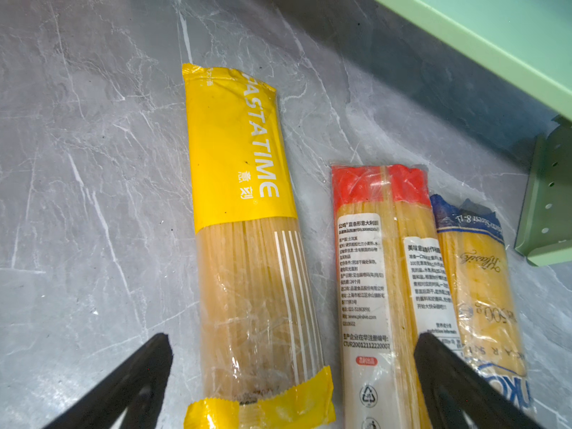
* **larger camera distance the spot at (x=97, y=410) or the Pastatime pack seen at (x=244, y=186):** The Pastatime pack seen at (x=244, y=186).
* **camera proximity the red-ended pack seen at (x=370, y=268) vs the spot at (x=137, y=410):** The spot at (x=137, y=410).
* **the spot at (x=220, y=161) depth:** 189 millimeters.
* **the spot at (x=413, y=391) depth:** 145 millimeters.
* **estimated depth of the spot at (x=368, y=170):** 207 millimeters.
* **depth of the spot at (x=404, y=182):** 200 millimeters.
